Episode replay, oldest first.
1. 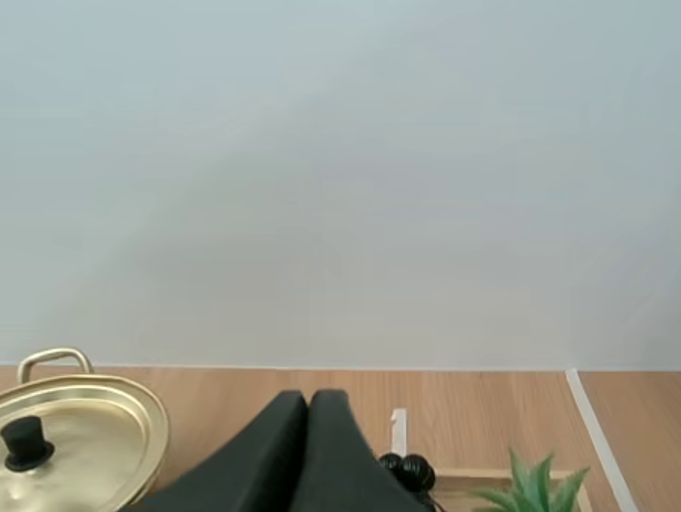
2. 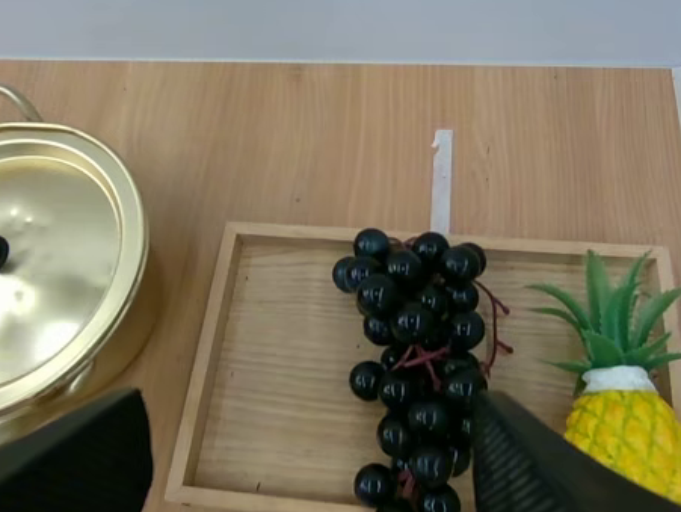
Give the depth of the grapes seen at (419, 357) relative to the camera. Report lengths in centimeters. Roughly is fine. The range from the camera to the grapes seen at (419, 357) is 28 centimeters.
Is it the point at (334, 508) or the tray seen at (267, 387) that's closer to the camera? Out of the point at (334, 508) and the tray seen at (267, 387), closest to the camera is the point at (334, 508).
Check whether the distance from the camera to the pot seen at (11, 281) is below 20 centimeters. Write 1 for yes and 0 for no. 0
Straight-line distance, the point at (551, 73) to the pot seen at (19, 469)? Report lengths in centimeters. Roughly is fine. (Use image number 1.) The direct distance between the point at (551, 73) and the pot seen at (19, 469) works out to 45 centimeters.
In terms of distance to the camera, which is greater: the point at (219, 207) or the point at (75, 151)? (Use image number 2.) Between the point at (219, 207) and the point at (75, 151), the one lying at greater depth is the point at (219, 207).
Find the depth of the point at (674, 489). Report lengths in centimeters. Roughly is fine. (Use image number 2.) The point at (674, 489) is at a depth of 23 centimeters.
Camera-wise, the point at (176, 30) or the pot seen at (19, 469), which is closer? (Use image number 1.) Comparing the point at (176, 30) with the pot seen at (19, 469), the nearer to the camera is the pot seen at (19, 469).
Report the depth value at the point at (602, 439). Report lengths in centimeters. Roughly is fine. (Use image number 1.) From where the picture was taken, the point at (602, 439) is about 46 centimeters away.
